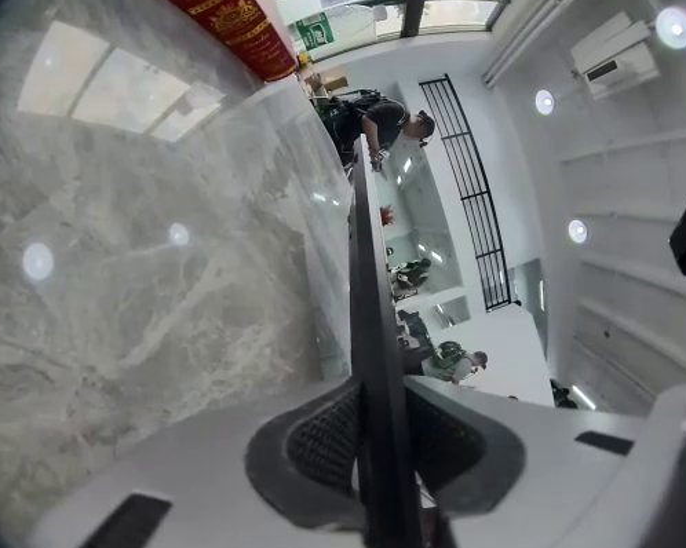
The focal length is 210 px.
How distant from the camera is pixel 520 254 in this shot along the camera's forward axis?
185.85 inches

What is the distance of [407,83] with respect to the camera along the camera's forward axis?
3.974 m

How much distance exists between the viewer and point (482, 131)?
4128mm

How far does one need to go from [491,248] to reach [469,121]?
11.414 feet

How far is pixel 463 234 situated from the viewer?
4.651 metres

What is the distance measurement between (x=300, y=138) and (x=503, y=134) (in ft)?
21.869

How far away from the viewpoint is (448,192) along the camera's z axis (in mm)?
4451

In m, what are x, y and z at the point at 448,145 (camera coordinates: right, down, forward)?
(2.529, -3.278, 4.338)

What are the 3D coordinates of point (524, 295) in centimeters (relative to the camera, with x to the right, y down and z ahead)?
(587.3, 69.7, 530.6)

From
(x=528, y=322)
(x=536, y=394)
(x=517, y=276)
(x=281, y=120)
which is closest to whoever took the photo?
(x=281, y=120)

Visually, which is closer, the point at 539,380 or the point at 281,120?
the point at 281,120

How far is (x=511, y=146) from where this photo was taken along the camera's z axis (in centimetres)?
406.2

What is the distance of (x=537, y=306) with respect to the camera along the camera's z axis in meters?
5.168

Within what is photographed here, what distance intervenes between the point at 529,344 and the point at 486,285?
86.53 inches

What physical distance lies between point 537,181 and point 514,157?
0.985 metres

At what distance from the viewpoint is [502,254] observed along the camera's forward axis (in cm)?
468.2

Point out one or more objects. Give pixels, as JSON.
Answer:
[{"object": "keyboard", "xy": [364, 318]}, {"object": "marble table", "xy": [112, 265]}]

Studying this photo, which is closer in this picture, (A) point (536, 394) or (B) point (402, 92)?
(A) point (536, 394)
